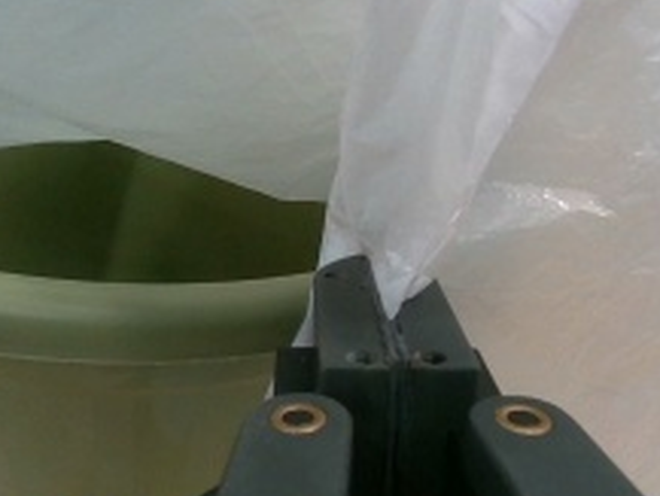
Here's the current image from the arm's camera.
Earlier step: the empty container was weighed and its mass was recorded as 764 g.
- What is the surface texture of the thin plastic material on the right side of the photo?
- Wrinkled and slightly shiny
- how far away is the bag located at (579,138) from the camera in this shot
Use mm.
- roughly 115 mm
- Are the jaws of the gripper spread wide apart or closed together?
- Closed together
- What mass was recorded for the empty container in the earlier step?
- The recorded mass of the empty container was 764 g.
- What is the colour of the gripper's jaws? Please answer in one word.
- Black
